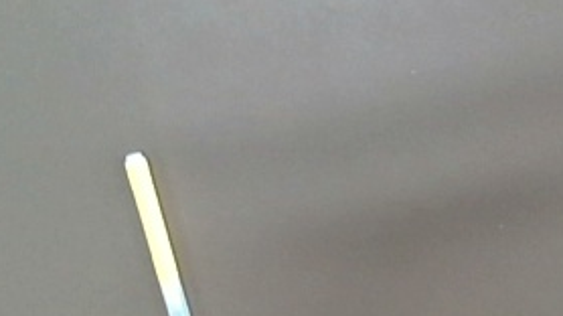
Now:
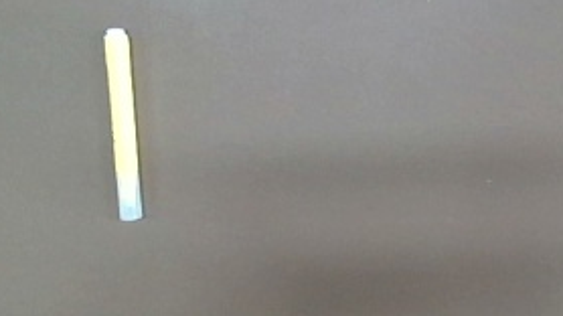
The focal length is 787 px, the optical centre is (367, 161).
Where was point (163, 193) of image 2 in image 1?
[206, 291]
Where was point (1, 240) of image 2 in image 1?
out of view
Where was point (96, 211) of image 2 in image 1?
out of view
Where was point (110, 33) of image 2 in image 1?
[129, 158]
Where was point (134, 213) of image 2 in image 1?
[183, 315]
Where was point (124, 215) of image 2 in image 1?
out of view
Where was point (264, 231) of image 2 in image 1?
[304, 309]
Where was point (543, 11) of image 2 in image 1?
[524, 60]
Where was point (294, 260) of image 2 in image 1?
out of view
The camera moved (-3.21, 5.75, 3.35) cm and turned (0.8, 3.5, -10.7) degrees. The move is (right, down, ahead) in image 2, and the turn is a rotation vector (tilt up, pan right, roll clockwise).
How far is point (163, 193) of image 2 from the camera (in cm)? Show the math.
Same point in image 1: (206, 291)
Lens distortion: small
Corrected for the turn = (206, 291) rotated by (-0.8, -3.5, 10.7) degrees = (132, 267)
Disparity in y = 267 - 193 = 74 px
Pixels from centre = 267 - 161 = 106 px
Depth = (focal length · move down - pixels from centre · move ahead) / disparity = (787 · 5.75 - 106 · 3.35) / 74 = (4525.25 - 355.1) / 74 = 4170.15 / 74 = 56.4 cm
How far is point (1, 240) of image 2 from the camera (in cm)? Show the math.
Same point in image 1: out of view, so can't triangulate
Depth ≈ 55.8 cm
